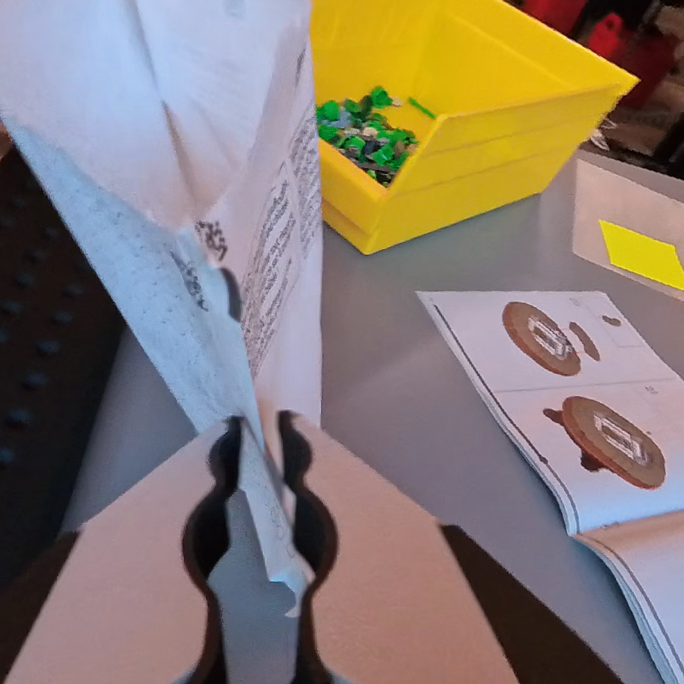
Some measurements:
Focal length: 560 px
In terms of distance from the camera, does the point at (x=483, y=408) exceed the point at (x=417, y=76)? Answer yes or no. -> no
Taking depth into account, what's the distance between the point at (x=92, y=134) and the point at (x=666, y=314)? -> 49.4 centimetres
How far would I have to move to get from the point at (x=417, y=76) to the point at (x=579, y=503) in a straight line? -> 50.9 centimetres
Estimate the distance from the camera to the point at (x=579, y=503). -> 30.5 centimetres
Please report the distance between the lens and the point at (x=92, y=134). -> 12.8 centimetres
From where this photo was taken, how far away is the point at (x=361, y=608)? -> 7.5 centimetres
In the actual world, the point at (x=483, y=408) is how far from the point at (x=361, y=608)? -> 28.7 centimetres
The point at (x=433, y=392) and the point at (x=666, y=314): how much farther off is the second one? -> 16.4 centimetres
